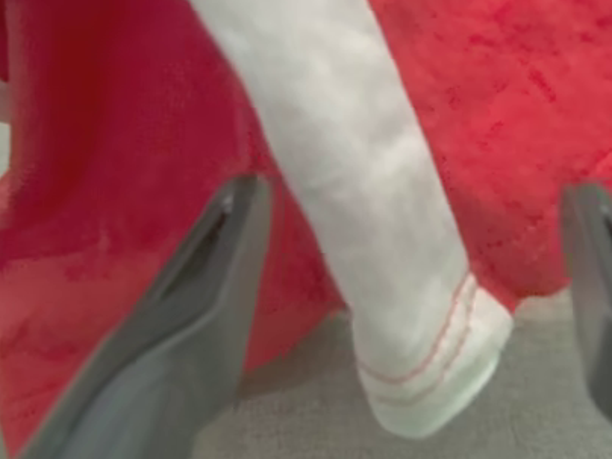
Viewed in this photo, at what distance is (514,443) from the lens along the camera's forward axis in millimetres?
207

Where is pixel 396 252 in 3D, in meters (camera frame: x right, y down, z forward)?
(0.013, 0.003, 0.108)

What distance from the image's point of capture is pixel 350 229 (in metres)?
0.104

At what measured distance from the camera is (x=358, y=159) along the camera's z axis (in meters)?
0.101

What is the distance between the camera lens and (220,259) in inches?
3.65

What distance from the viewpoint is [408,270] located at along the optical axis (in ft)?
0.360

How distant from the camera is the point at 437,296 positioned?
11.5cm

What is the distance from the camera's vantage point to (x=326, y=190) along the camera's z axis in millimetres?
101

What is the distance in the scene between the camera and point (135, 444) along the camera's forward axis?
73 millimetres

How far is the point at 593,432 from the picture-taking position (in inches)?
8.06

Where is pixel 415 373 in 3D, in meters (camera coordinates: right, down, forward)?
(0.017, 0.022, 0.116)
